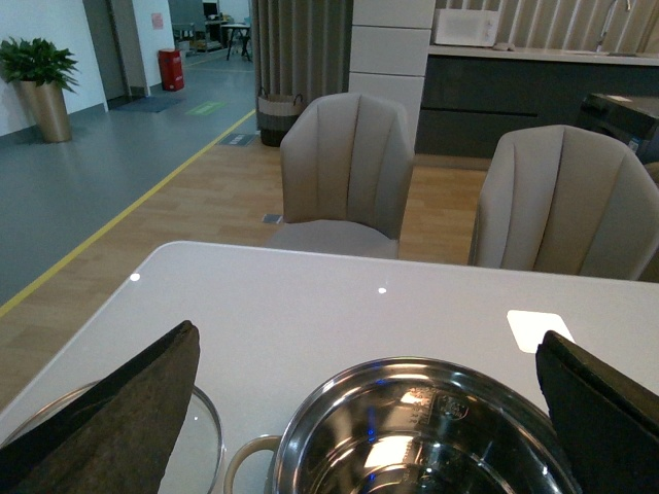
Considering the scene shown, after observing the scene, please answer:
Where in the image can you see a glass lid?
(204,454)

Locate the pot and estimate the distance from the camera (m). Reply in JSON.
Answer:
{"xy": [422, 443], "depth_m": 0.387}

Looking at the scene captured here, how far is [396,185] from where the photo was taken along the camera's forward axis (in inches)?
55.49

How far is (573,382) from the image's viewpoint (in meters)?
0.086

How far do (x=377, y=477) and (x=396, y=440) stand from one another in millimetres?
37

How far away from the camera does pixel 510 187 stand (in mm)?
1111

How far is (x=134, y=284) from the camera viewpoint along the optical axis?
729 millimetres

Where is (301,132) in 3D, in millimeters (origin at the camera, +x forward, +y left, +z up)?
(1461, 96, 429)

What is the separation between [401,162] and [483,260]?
44.1cm

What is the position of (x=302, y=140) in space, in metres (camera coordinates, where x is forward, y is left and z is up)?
(1.472, 0.093, 0.402)

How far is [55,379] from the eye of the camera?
536 mm

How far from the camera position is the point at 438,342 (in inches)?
24.47

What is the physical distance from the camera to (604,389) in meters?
0.078

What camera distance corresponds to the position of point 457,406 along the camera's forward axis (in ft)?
1.225

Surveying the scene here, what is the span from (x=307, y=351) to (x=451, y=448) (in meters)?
0.264

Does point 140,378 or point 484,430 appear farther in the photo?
point 484,430

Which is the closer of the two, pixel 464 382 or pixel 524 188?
pixel 464 382

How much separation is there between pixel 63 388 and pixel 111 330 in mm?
114

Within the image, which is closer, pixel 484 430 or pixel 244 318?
pixel 484 430
